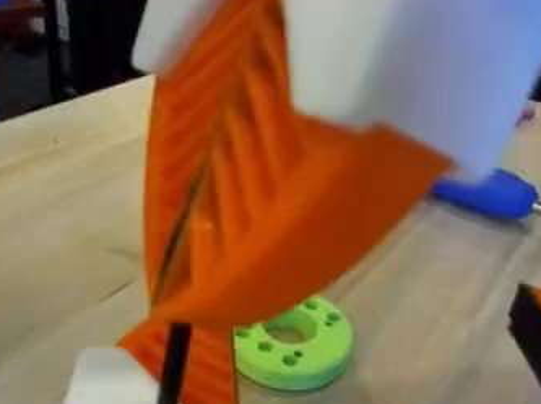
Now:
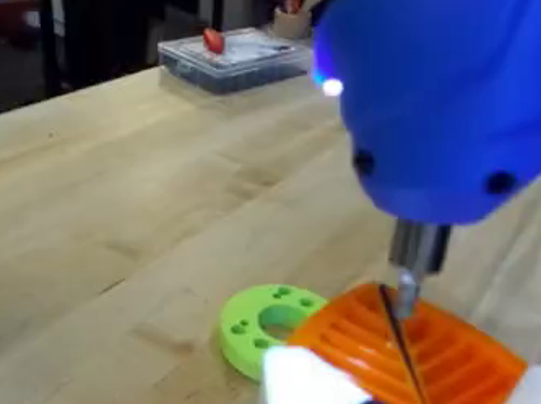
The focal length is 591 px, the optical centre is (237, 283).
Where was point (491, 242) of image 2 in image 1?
[496, 243]
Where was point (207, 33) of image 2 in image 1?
hidden
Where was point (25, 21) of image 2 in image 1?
[30, 28]
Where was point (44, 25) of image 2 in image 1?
[49, 31]
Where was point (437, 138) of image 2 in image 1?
moved
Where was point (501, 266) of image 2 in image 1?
[505, 267]
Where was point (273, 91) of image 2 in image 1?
hidden
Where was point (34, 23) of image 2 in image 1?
[40, 29]
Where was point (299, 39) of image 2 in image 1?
hidden
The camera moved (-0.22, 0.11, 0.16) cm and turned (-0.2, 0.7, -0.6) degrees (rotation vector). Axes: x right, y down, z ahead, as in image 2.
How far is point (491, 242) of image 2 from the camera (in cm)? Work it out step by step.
Same point in image 1: (496, 243)
Lens distortion: small
With the camera's turn undone = (496, 243) rotated by (0.2, -0.7, 0.6) degrees = (488, 244)
Parallax in x = 488 - 491 = -3 px, too small to triangulate
Depth ~ 55.7 cm
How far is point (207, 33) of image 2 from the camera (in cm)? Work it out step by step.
Same point in image 1: hidden, so can't triangulate
Depth ~ 83.9 cm
